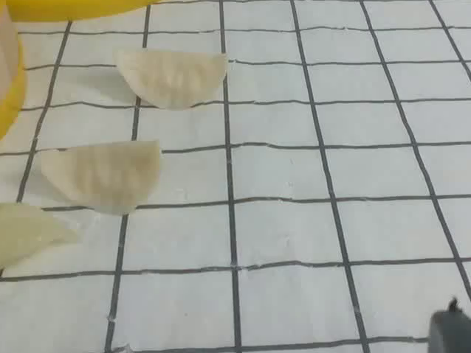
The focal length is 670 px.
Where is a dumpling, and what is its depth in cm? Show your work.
Position in the image: (173, 78)
Opposite edges: (123, 76), (220, 83)
Apparent size = √((220 - 123)² + (83 - 76)²) = 97 px
Physical size ≈ 5.2 cm
Depth = focal length × physical size / apparent size = 670 × 5.2 / 97 = 35.9 cm
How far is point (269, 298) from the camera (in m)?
0.271
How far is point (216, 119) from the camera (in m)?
0.359
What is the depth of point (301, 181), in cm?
32.4
